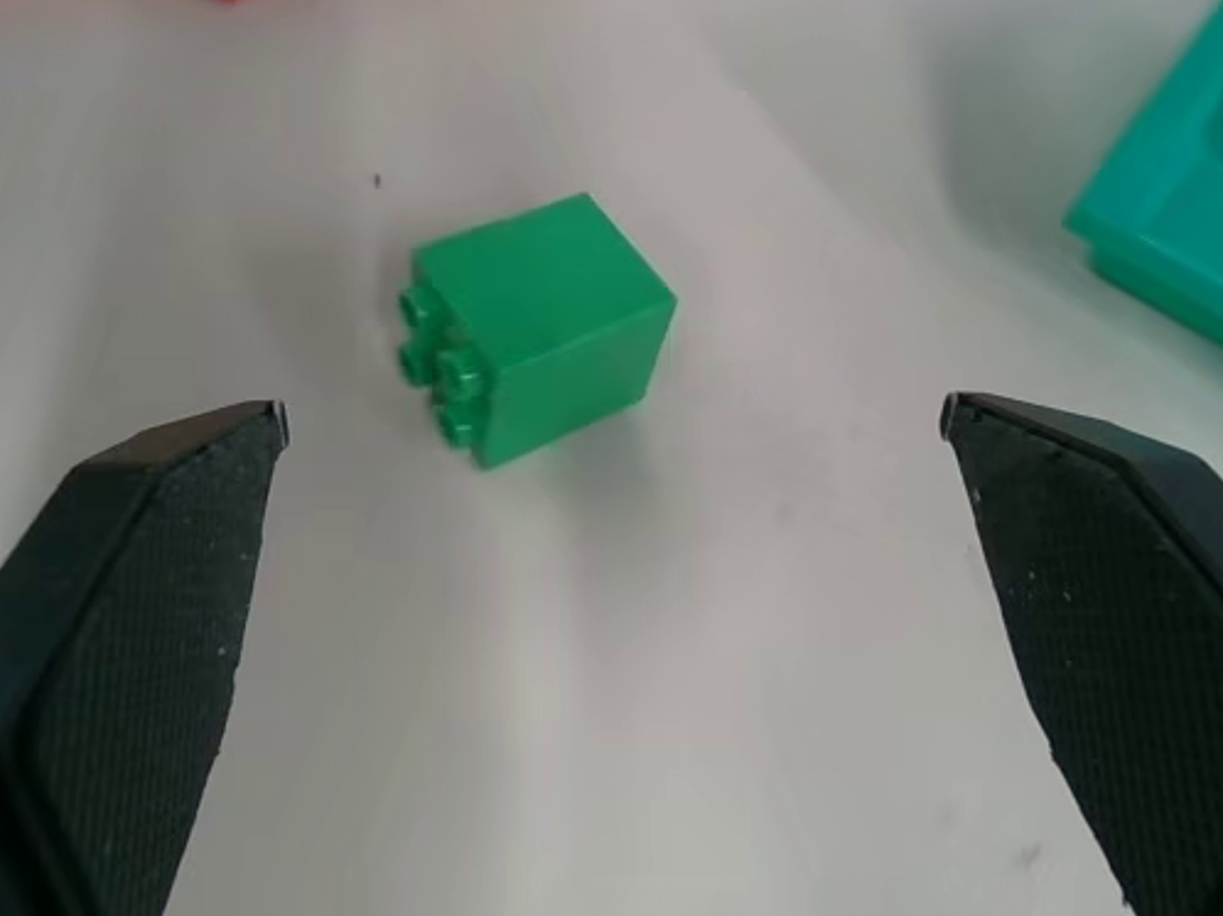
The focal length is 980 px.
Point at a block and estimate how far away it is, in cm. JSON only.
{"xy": [539, 327], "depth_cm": 17.2}
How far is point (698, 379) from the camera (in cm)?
20.9
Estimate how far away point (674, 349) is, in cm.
21.3
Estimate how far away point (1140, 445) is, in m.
0.079
